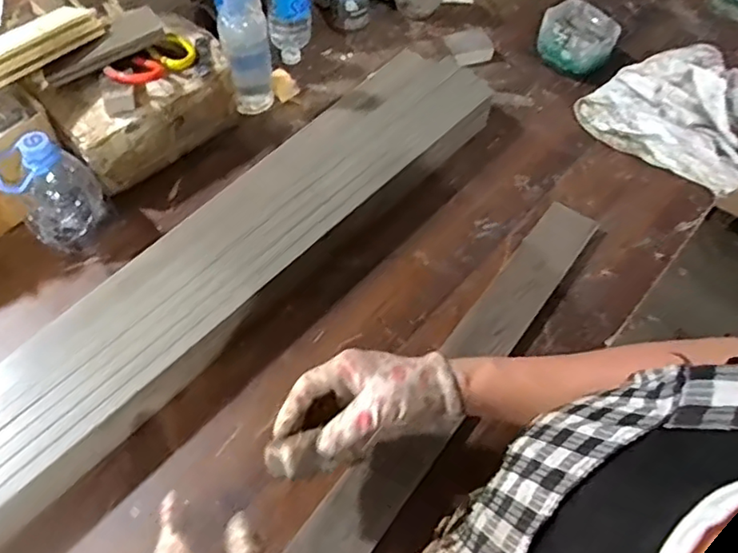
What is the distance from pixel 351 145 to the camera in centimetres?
76.6

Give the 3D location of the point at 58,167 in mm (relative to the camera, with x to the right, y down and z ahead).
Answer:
(-342, -120, 644)

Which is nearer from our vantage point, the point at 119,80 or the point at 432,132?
the point at 119,80

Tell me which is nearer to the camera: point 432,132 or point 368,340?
point 368,340

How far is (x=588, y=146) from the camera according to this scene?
0.822 metres

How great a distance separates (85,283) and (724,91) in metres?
0.819

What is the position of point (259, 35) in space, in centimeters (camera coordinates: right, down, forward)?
(-14.4, -31.7, 78.4)

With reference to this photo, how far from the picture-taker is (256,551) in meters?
0.409

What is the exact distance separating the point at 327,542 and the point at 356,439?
0.439 ft

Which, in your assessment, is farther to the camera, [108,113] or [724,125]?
[724,125]

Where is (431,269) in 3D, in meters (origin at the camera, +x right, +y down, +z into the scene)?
(0.074, -0.008, 0.728)

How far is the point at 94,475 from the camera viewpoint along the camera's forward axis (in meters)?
0.555

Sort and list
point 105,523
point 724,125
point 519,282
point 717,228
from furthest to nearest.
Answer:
1. point 717,228
2. point 724,125
3. point 519,282
4. point 105,523

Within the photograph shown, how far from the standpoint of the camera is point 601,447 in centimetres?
30.7

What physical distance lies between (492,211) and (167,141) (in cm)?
42.1

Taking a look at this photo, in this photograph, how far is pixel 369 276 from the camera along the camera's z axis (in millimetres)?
727

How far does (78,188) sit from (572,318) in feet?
1.896

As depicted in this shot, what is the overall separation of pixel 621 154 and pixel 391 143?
30.4cm

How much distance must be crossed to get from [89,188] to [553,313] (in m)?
0.551

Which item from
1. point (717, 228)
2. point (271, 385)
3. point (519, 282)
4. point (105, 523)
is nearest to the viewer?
point (105, 523)

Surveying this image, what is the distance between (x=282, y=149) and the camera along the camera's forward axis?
2.395 feet

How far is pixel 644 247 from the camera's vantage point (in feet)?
2.432

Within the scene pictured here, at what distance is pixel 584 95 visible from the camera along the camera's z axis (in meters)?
0.875
